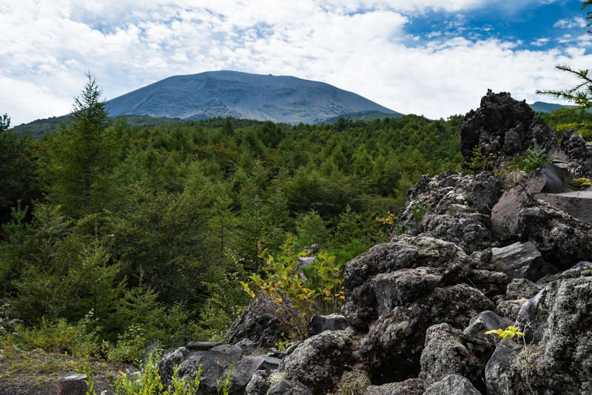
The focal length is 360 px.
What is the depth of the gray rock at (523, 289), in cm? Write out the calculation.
Edges: (506, 288), (541, 288)
Physical span ≈ 37.6 cm
Apparent span = 541 - 506 = 35 px
Distance from the camera = focal length × physical span / apparent span = 360 × 37.6 / 35 = 386.7 cm
